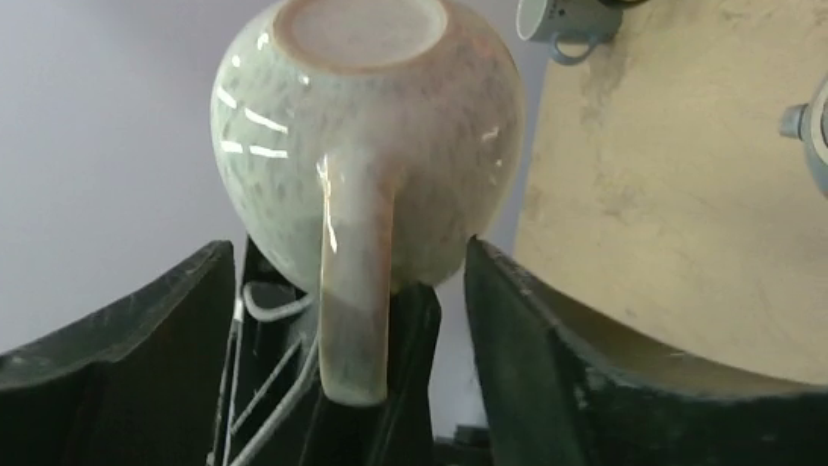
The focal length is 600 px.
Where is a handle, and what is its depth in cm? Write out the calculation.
Pixel: (358, 179)
Edge pixels: (357, 152), (357, 406)
Apparent span = 406 − 152 = 254 px
Actual span ≈ 6.2 cm
Distance from the camera = focal length × actual span / apparent span = 600 × 6.2 / 254 = 14.6 cm
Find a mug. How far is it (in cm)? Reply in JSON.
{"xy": [560, 9], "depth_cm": 57.0}
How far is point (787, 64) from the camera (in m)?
0.384
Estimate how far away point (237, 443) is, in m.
0.190
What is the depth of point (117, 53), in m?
0.725
